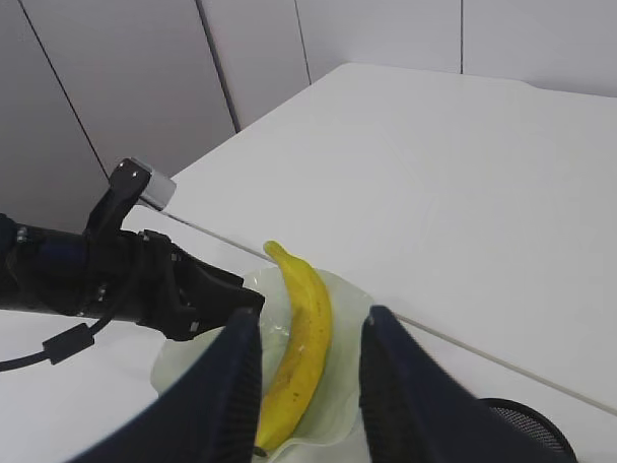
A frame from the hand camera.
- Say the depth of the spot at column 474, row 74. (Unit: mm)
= 978
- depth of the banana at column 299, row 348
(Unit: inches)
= 18.8
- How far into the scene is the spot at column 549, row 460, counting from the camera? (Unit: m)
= 0.064
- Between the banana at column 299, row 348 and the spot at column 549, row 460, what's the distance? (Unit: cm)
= 42.3
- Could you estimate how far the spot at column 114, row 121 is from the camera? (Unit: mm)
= 1396
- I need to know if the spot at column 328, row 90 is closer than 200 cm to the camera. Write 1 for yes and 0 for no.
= 1
